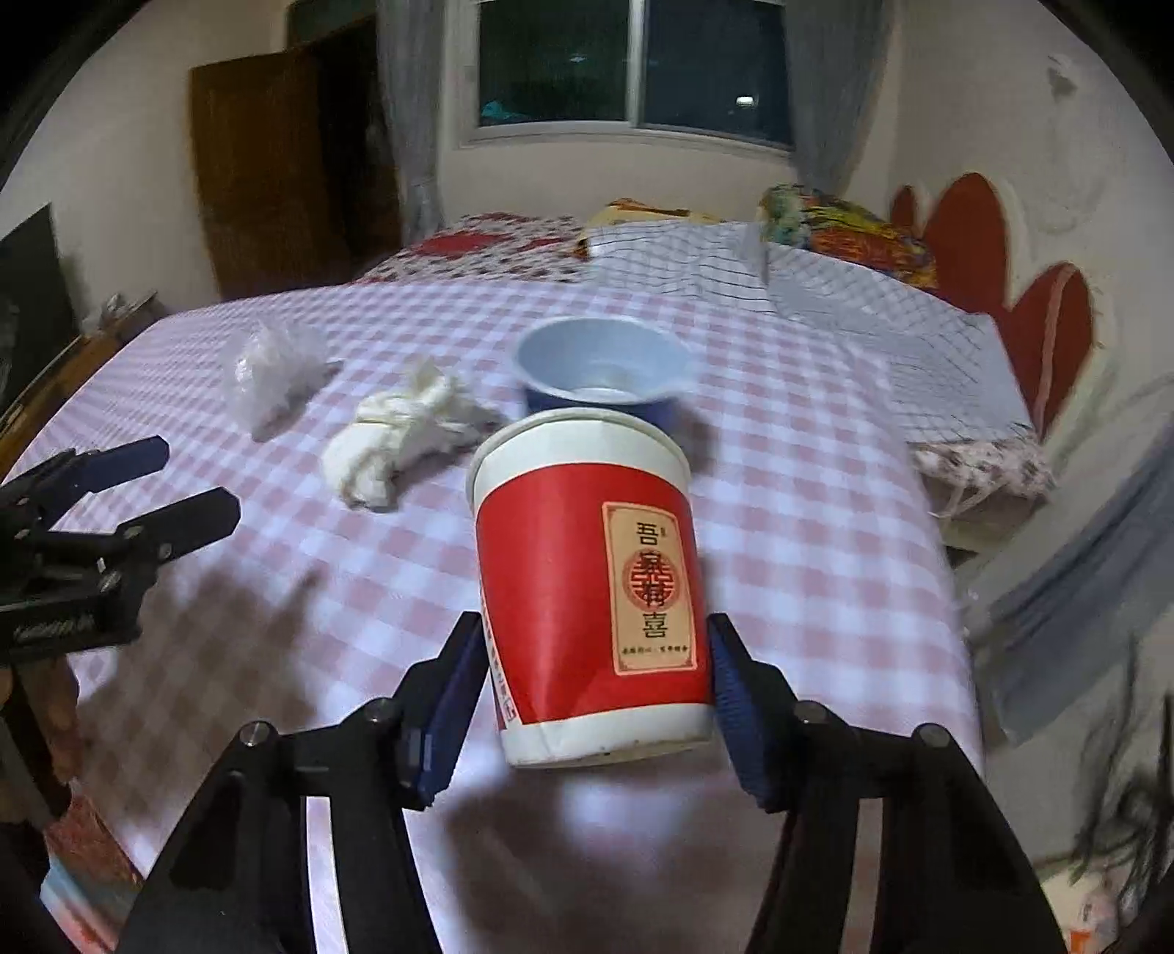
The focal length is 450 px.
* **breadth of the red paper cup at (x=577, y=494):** 5.1 centimetres
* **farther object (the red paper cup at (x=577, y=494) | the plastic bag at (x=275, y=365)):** the plastic bag
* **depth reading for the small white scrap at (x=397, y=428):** 18.9 centimetres
